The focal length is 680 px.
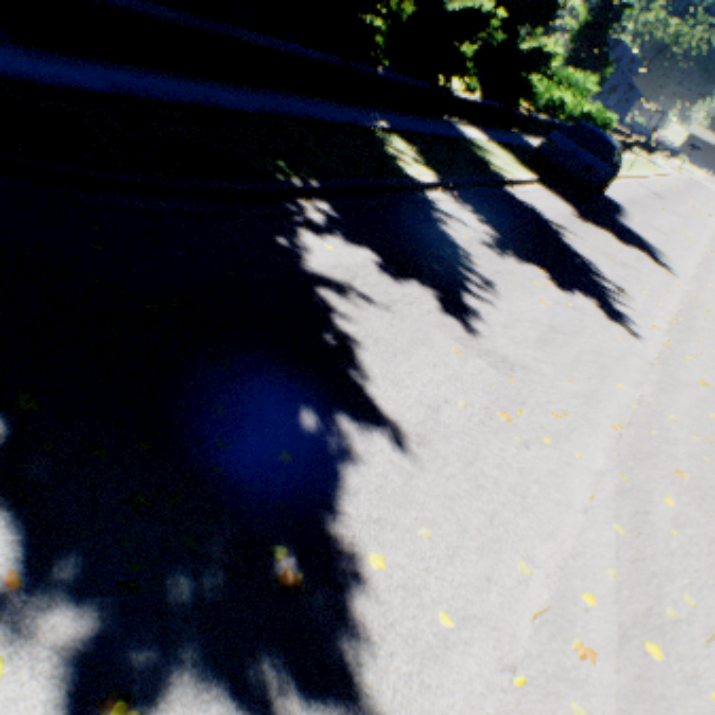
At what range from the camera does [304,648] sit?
9.79ft

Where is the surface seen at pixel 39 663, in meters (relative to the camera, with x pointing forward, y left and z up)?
(2.47, 1.11, -1.06)

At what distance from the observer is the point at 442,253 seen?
854 centimetres

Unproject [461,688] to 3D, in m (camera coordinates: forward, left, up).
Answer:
(3.17, -0.48, -1.50)

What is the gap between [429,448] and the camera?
4682mm

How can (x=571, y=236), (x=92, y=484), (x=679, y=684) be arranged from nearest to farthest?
(x=92, y=484)
(x=679, y=684)
(x=571, y=236)

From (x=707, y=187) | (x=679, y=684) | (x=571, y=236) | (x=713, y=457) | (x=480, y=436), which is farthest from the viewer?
(x=707, y=187)

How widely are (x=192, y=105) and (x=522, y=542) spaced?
6.99m

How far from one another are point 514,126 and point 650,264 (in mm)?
11693

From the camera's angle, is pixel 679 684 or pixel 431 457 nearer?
pixel 679 684

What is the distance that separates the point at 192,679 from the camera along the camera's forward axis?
8.73 feet

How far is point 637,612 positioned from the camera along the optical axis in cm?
421

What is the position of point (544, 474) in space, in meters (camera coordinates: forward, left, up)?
(5.09, -1.41, -0.86)

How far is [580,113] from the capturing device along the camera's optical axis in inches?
1325

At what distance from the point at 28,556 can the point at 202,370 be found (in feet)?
5.54

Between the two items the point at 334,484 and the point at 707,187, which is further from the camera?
the point at 707,187

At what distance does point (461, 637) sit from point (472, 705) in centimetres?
35

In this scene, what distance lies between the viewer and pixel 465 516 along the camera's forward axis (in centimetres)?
423

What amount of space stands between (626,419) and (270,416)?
13.4ft

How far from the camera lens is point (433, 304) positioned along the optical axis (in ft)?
22.9

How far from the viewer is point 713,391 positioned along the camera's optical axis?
879cm

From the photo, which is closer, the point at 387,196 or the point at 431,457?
the point at 431,457

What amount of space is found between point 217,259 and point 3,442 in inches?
108
